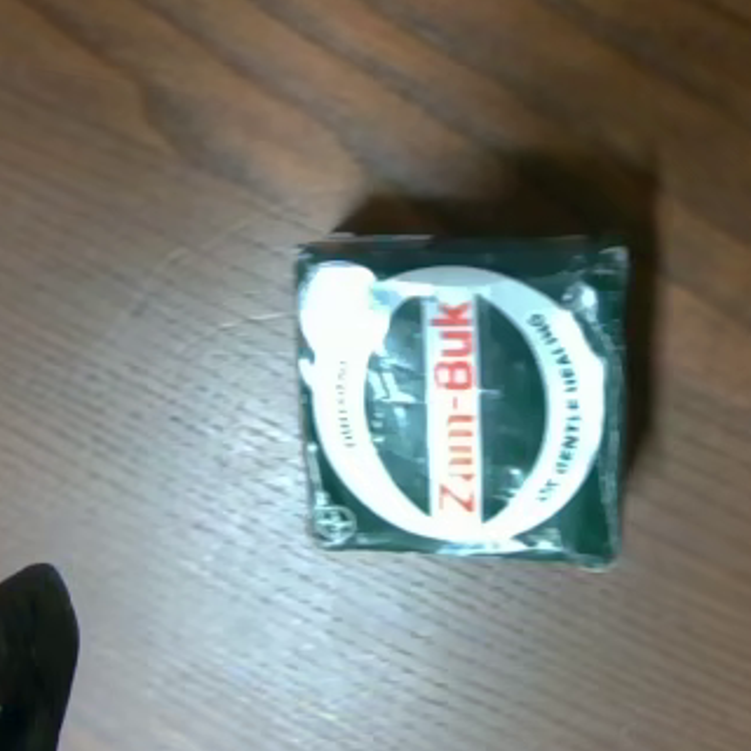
[INFO] hand-frame displacement to the teal packet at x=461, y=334 (cm): 0.3 to the right, 1.2 up, 5.7 forward
